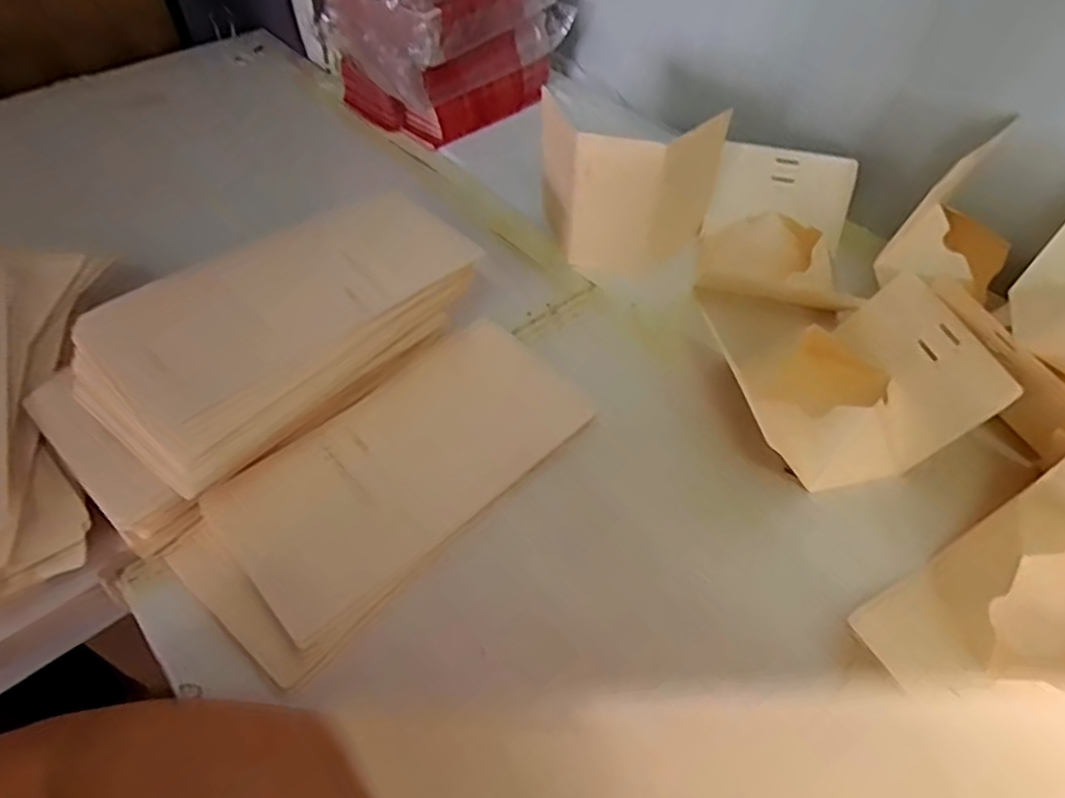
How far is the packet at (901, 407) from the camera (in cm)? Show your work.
Endpoints: (712, 291), (812, 492)
Actual span ≈ 17.1 cm
Span in pixels = √((812 − 712)² + (492 − 291)²) = 225 px
Focal length ≈ 630 px
Depth = focal length × actual span ÷ span in pixels = 630 × 17.1 ÷ 225 = 47.9 cm
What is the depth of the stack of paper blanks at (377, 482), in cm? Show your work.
Endpoints: (221, 625), (528, 348)
Actual span ≈ 28.5 cm
Span in pixels = √((528 − 221)² + (625 − 348)²) = 413 px
Depth = focal length × actual span ÷ span in pixels = 630 × 28.5 ÷ 413 = 43.5 cm
